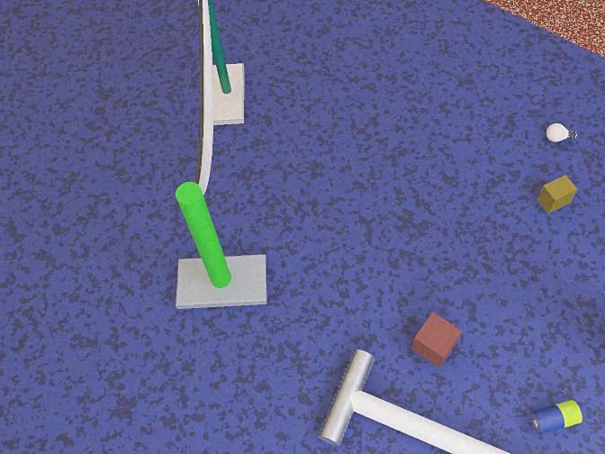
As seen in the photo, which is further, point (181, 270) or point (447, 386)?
point (181, 270)

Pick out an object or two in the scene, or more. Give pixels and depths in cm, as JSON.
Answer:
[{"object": "block", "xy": [556, 194], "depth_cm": 87.6}, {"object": "bulb", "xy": [559, 132], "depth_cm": 93.9}, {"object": "hammer", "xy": [389, 414], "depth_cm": 75.8}]

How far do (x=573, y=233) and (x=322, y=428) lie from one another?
0.42m

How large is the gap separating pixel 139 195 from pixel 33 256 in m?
0.16

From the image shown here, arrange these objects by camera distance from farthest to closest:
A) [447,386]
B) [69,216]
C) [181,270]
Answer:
[69,216], [181,270], [447,386]

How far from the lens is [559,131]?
3.081ft

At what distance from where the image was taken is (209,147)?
0.81m

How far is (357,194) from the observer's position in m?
0.94

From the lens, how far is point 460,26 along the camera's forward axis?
1.08 metres

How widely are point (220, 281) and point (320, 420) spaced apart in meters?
0.21

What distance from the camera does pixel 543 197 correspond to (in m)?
0.90

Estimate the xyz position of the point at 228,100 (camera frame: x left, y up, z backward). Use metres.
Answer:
(0.112, 0.191, -1.013)

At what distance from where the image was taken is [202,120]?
0.78 m

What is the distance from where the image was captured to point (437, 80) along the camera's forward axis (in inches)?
40.50

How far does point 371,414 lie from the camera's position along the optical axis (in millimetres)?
764

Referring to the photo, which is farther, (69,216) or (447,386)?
(69,216)

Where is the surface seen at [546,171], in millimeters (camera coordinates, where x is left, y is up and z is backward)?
(-342, 78, -936)

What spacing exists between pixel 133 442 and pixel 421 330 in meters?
0.36
